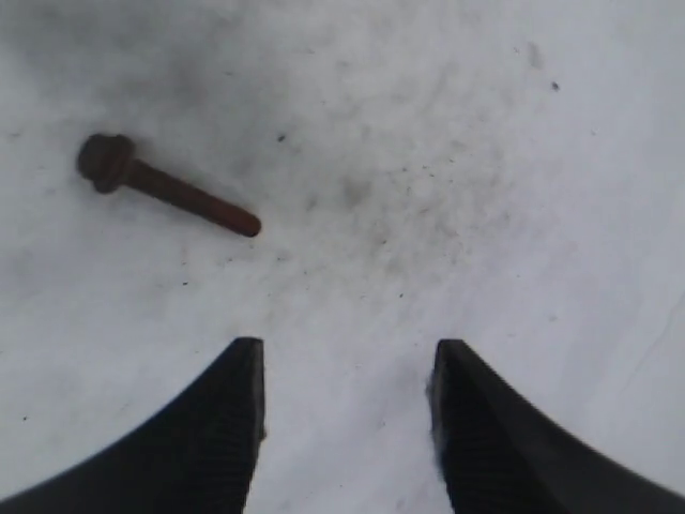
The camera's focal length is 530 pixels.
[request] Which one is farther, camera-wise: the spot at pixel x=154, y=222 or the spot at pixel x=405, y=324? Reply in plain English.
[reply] The spot at pixel x=405, y=324, I'd say.
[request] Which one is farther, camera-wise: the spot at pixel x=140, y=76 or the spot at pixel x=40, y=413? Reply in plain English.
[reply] The spot at pixel x=40, y=413, I'd say.
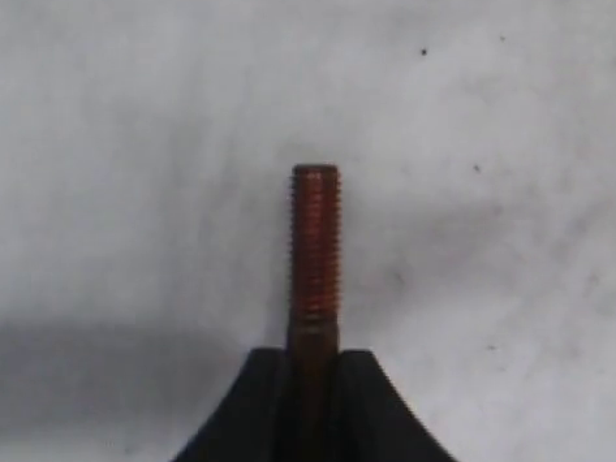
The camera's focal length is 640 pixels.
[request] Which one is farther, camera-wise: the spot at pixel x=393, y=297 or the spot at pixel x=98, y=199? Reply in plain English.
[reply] The spot at pixel x=393, y=297, I'd say.
